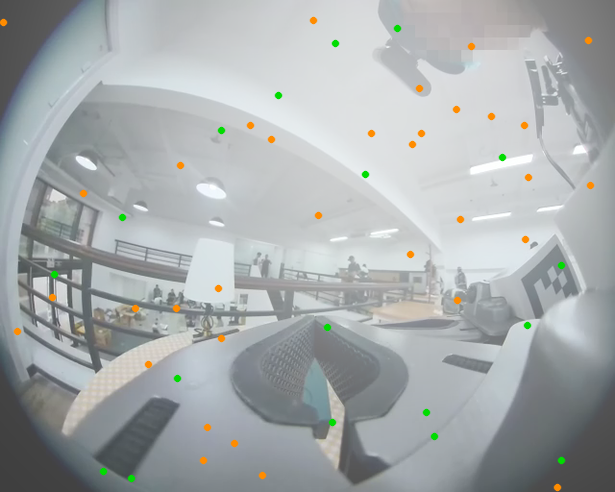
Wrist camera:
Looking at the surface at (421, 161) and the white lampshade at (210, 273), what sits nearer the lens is the white lampshade at (210, 273).
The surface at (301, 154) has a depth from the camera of 1.23 m.
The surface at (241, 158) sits 2.56 m from the camera.
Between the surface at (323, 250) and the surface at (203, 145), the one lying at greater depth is the surface at (323, 250).
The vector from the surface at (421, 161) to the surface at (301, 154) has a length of 2.84 m.
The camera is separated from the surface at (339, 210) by 4.31 m.
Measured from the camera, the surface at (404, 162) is 2.50 m away.
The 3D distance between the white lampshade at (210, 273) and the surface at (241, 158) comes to 3.12 m.
